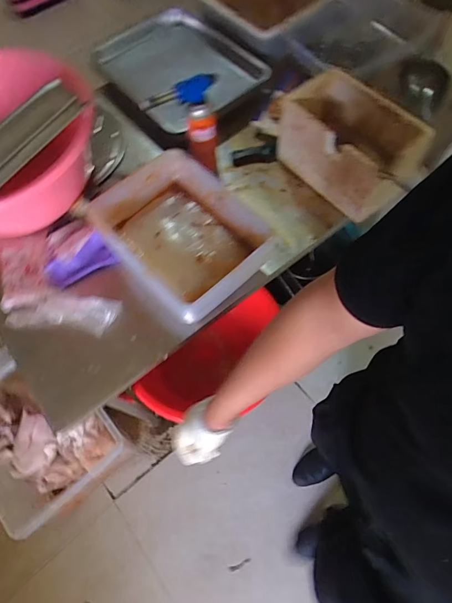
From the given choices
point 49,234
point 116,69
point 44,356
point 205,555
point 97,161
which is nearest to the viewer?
point 44,356

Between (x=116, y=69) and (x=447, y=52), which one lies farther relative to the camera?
(x=116, y=69)

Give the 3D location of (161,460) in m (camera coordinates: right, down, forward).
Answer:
(-0.254, 0.626, 1.464)

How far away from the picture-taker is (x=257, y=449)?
1461 mm

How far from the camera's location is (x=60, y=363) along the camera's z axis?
0.752 m

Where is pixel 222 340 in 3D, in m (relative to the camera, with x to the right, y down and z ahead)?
(-0.014, 0.147, 1.418)

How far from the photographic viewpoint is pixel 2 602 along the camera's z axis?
1.306 metres

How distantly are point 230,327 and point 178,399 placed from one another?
1.073 feet

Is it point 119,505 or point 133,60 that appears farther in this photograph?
point 119,505

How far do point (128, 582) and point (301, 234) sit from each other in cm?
132.6

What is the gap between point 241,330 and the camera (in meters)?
1.434

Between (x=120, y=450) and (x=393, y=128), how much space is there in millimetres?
1196

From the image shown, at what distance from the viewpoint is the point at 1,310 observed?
2.726ft

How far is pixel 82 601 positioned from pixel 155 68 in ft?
5.954

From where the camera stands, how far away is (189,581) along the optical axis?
1.305m

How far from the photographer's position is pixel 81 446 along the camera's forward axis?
47.51 inches

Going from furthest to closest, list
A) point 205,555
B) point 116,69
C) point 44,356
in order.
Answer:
point 205,555
point 116,69
point 44,356

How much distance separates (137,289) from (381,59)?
797mm

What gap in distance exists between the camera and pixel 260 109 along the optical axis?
3.398 ft

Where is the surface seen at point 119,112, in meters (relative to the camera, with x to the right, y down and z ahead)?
(-0.330, -0.588, 1.158)

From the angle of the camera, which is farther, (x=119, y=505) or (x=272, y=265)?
(x=119, y=505)

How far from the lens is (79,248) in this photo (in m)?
0.840

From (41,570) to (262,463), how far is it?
0.879 m
